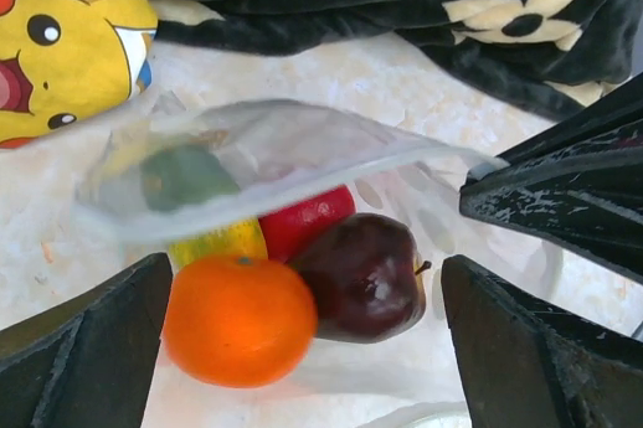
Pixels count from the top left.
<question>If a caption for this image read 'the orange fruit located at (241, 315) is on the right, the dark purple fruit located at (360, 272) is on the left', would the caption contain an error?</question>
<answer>Yes</answer>
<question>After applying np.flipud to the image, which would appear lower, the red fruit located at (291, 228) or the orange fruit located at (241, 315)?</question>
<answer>The red fruit</answer>
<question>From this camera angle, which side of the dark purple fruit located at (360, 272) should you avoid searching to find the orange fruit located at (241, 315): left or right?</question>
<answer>Right</answer>
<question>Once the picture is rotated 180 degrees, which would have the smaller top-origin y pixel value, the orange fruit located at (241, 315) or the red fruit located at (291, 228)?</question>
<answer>The orange fruit</answer>
